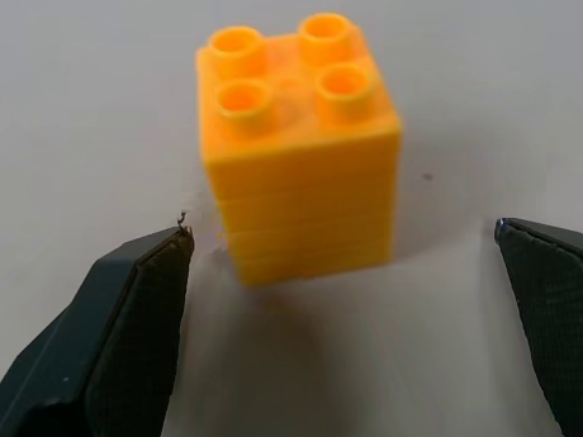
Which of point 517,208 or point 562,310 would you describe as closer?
point 562,310

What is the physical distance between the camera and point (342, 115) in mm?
76

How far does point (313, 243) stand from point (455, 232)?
34 millimetres

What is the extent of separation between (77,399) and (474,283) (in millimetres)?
75

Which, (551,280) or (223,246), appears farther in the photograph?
(223,246)

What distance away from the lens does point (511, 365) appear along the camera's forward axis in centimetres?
8.9

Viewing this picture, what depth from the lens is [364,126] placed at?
0.252 ft

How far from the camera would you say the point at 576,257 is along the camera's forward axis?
0.071m

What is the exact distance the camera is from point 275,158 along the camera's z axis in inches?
3.04

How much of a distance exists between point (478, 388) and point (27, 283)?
9.2cm

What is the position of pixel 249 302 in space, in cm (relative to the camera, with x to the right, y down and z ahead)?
(-0.8, 1.7, 10.0)

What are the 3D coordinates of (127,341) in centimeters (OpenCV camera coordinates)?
(-2.2, 1.6, 6.6)

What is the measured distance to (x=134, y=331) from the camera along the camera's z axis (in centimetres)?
6.9

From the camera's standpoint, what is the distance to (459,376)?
88mm

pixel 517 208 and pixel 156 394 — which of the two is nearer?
pixel 156 394

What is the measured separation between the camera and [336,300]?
99mm

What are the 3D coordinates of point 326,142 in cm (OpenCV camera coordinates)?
(0.5, -1.2, 7.6)

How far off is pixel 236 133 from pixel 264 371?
0.044m

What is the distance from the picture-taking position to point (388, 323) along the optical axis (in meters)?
0.095

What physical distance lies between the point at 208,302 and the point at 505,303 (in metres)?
0.058
